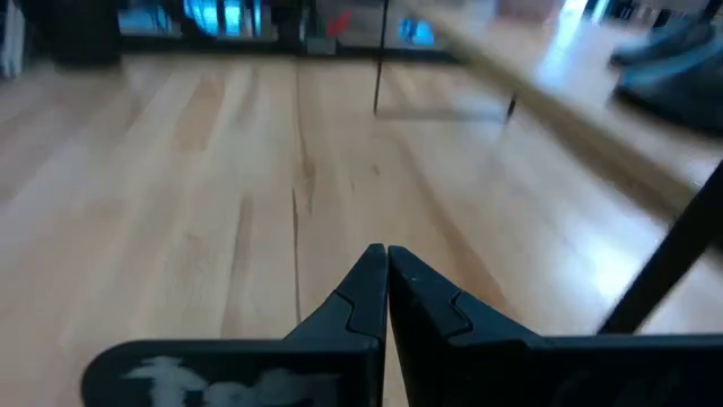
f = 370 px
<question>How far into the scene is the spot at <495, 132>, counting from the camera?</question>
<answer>480 mm</answer>
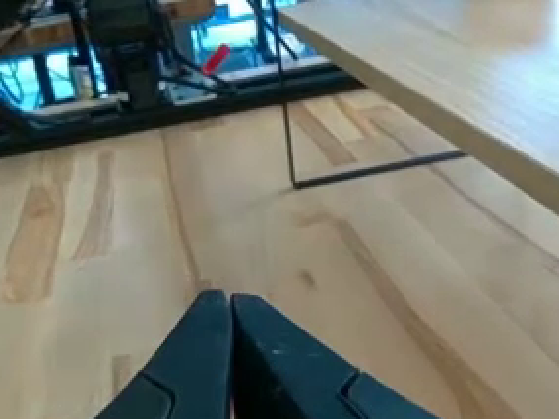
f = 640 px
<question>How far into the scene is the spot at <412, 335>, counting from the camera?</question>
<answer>365 mm</answer>
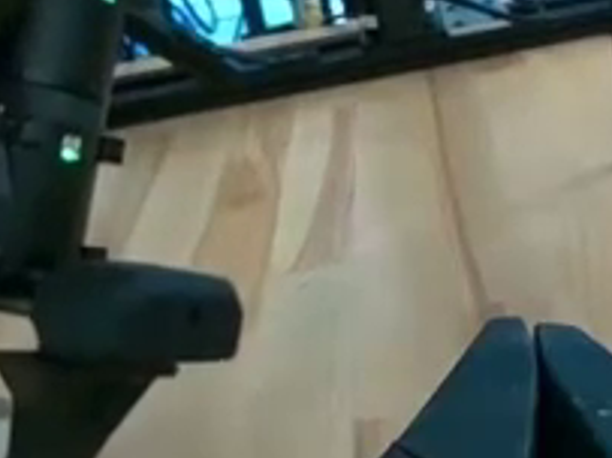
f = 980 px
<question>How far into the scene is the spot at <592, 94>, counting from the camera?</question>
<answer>611 mm</answer>
